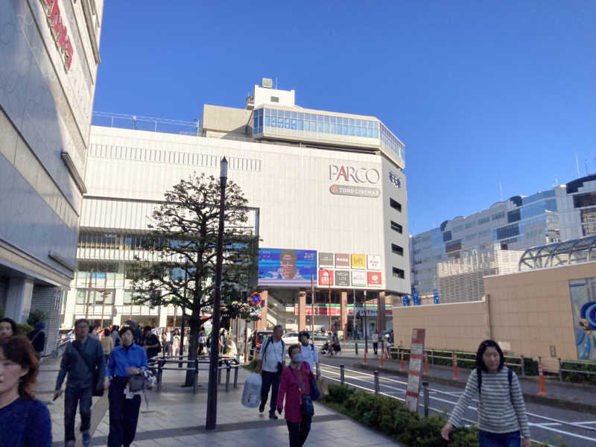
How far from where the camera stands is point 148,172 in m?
61.6

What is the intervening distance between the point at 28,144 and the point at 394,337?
76.3 ft

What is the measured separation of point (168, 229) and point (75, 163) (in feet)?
42.4

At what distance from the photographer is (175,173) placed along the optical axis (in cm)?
6244

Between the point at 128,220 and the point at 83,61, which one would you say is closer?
the point at 83,61

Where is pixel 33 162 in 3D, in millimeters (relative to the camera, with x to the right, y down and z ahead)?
(-9915, -2279, 16969)

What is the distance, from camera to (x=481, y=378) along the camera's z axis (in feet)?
14.8

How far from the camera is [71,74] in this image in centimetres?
2198

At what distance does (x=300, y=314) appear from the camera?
6250cm

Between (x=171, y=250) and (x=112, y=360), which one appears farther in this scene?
(x=171, y=250)

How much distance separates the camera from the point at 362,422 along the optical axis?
9.03 meters

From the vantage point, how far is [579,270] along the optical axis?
16344 mm

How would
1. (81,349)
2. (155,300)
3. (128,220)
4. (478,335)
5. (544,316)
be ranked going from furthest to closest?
(128,220), (478,335), (544,316), (155,300), (81,349)

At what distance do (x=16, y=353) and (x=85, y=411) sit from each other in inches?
187

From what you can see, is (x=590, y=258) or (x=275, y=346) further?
(x=590, y=258)

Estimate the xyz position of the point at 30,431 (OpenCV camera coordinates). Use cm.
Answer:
(-139, 108, 235)

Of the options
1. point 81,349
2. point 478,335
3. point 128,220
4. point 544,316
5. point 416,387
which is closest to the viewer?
point 81,349

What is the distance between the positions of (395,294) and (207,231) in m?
62.7

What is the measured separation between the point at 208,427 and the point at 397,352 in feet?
64.5

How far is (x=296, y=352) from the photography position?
6.89m

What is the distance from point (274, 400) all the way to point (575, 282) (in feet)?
41.8

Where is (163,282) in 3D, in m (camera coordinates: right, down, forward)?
(-4.34, 1.91, 14.60)

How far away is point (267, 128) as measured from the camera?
225 ft
